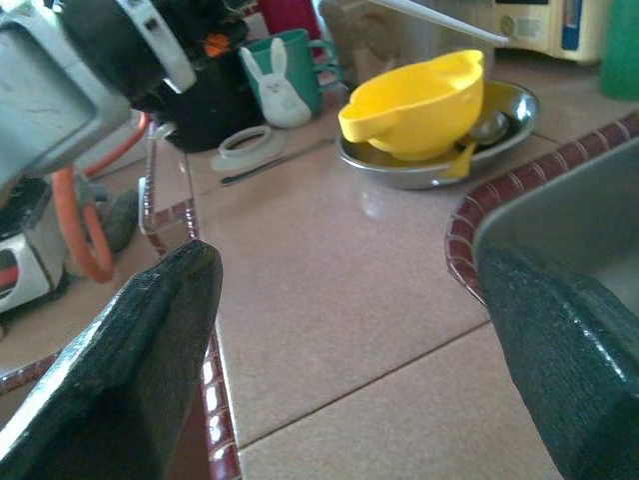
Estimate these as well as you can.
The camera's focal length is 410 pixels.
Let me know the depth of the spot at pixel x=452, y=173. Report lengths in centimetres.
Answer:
28.2 cm
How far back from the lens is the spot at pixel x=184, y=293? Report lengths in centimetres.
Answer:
7.5 cm
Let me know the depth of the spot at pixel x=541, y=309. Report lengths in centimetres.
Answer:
7.3 cm
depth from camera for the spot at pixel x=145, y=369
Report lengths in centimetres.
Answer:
6.0 cm
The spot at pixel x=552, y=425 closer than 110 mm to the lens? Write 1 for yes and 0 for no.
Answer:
1
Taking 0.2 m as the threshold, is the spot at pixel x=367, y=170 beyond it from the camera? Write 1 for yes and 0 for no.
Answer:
1
